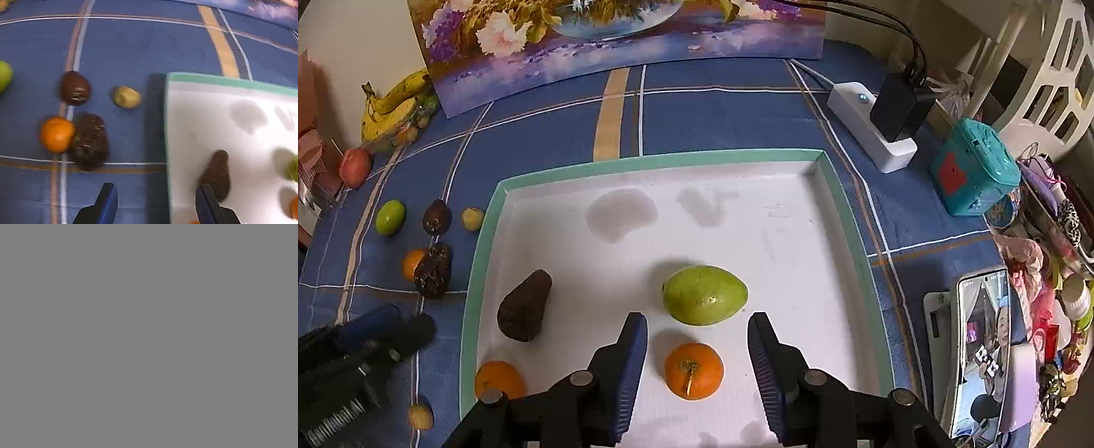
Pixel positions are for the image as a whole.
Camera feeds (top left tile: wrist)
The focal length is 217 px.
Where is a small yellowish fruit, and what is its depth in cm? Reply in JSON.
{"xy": [127, 97], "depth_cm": 22.4}
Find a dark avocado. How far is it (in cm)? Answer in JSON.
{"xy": [216, 176], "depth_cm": 19.2}
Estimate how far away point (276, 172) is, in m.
0.233
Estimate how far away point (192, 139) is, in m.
0.234
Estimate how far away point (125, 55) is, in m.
0.266
